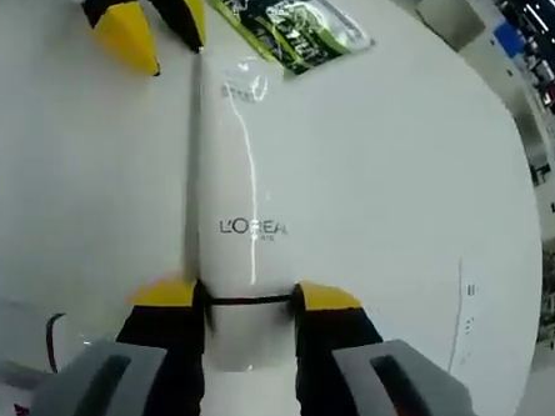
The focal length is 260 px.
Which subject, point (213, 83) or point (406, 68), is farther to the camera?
point (406, 68)

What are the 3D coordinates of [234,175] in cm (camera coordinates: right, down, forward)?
(-2.3, -1.7, 13.7)

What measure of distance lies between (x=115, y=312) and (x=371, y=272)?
0.171 metres

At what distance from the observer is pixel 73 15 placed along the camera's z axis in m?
0.123

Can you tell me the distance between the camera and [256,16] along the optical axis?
0.190 m

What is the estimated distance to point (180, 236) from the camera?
13.8cm

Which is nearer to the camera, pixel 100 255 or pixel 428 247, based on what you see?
pixel 100 255

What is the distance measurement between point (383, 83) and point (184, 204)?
0.793 feet

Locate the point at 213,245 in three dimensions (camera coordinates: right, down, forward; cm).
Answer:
(-3.1, 1.9, 12.5)

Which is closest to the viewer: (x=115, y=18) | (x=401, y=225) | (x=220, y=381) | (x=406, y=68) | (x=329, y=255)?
(x=115, y=18)

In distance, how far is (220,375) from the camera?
0.130 m

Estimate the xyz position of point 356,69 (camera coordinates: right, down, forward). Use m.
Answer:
(0.086, -0.139, 0.237)

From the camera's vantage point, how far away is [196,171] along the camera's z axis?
0.490ft

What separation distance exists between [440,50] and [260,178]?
0.515 metres

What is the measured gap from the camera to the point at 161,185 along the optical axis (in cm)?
13.9

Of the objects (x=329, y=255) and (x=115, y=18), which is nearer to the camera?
(x=115, y=18)

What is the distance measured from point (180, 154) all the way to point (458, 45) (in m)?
3.901

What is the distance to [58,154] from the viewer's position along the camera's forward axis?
0.113 metres

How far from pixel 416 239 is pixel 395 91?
0.163 meters

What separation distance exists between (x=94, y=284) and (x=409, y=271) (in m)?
0.229

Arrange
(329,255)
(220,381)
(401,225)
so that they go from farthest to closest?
(401,225)
(329,255)
(220,381)

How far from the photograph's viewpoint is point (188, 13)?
0.137 meters

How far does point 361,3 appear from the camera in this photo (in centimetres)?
29.7
